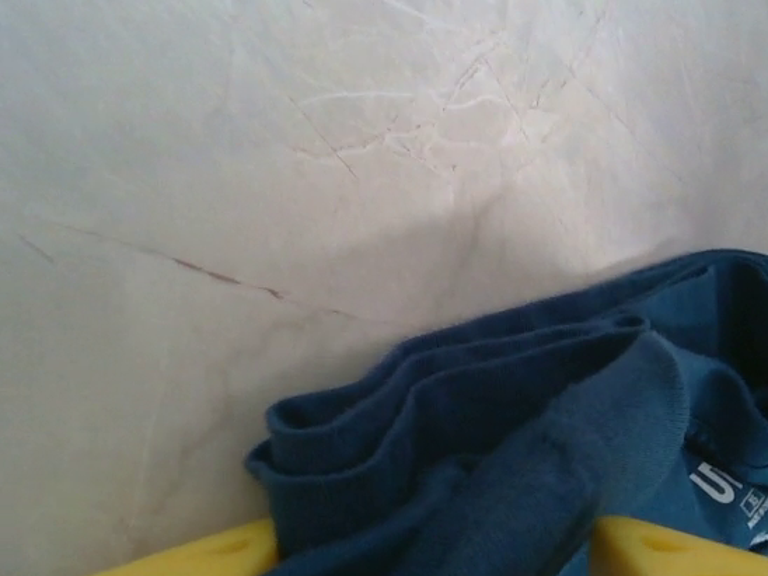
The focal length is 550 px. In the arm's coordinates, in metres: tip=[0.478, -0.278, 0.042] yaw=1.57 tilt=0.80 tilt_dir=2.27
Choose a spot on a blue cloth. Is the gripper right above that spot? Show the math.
Blue cloth: pixel (440, 487)
Where the gripper would land: (445, 546)
Gap right in the image ≈ -0.004 m
Gap up in the image ≈ 0.011 m
Image right, in the arm's axes = (cos(yaw), sin(yaw)) = (cos(1.57), sin(1.57)) = (0.001, 1.000)
Image up, in the arm's axes = (-sin(yaw), cos(yaw)) = (-1.000, 0.001)
Move = gap right × image right + gap up × image up = -0.004 × (0.001, 1.000) + 0.011 × (-1.000, 0.001) = (-0.011, -0.004) m
Goal = tip + move = (0.478, -0.278) + (-0.011, -0.004) = (0.467, -0.282) m
Distance to move = √((-0.011)² + (-0.004)²) = 0.012 m
Lined up (within 0.02 m)? 0.012 < 0.02, so yes
